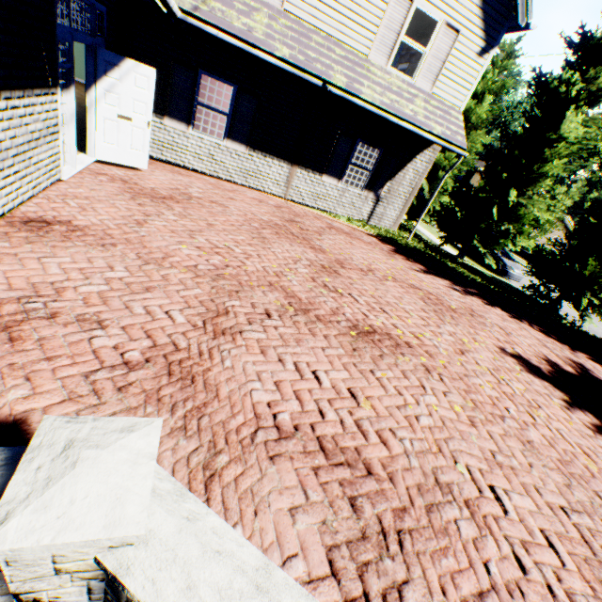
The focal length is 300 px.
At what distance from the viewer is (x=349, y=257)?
7.57 metres

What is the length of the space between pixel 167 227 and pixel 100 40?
438cm

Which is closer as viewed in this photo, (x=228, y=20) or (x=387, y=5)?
(x=228, y=20)

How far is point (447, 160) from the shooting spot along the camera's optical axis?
18750 millimetres

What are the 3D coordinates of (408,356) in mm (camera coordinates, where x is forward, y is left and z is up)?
(4508, -1613, -824)

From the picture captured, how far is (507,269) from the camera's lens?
1902 centimetres

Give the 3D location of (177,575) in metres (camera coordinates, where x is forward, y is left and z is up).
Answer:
(1.11, 0.46, -1.01)

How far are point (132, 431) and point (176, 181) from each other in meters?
8.35

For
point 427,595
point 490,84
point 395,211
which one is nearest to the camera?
point 427,595

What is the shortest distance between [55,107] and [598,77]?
61.1 ft

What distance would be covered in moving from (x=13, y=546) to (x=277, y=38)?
9659 millimetres

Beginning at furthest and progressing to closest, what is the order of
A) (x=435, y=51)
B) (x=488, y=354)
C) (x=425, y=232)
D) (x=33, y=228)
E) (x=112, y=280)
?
1. (x=425, y=232)
2. (x=435, y=51)
3. (x=488, y=354)
4. (x=33, y=228)
5. (x=112, y=280)

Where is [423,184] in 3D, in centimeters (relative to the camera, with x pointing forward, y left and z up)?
(1872, -763, 722)

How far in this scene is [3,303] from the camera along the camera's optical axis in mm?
3053

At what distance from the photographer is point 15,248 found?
150 inches

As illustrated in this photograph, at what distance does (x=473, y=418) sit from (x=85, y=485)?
4148 mm

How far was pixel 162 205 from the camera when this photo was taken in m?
6.48

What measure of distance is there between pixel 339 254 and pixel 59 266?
18.0ft

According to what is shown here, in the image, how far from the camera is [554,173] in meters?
13.2

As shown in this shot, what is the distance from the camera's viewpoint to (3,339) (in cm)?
273

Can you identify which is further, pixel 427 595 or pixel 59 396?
pixel 59 396

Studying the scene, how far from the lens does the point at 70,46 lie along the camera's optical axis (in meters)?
5.11
